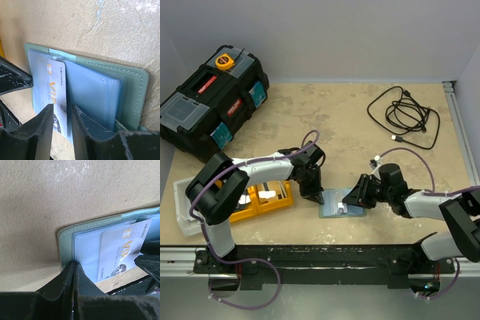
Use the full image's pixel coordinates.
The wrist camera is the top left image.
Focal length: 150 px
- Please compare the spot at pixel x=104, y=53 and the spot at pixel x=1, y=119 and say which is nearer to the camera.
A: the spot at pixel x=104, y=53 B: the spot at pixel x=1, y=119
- A
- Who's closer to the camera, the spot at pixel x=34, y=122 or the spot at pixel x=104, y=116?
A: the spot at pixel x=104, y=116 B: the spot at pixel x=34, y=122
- B
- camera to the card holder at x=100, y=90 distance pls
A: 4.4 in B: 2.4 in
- A
